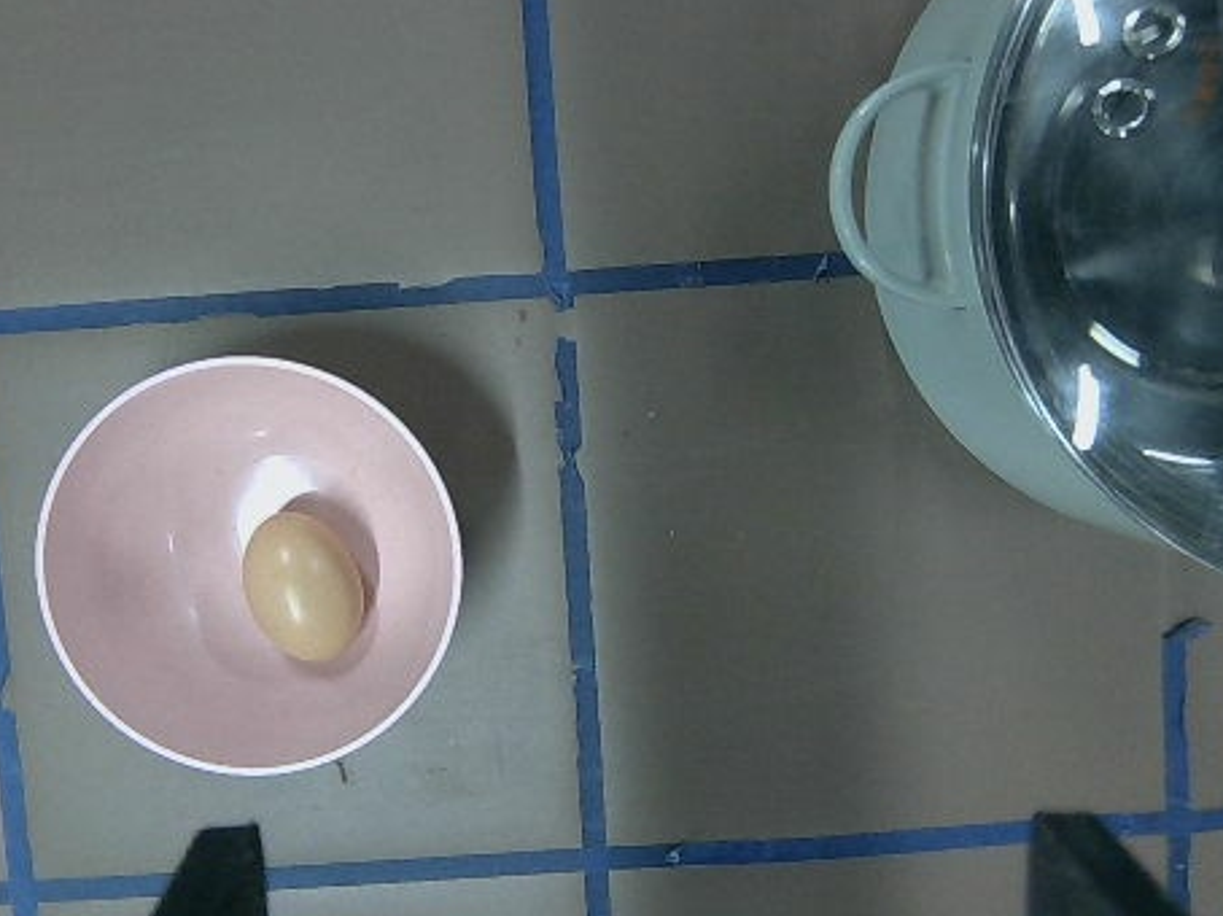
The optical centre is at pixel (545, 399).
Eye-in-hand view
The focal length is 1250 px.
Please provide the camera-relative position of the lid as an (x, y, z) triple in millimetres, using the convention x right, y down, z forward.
(223, -97, 430)
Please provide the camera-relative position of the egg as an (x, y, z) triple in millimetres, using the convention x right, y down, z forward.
(-93, 64, 470)
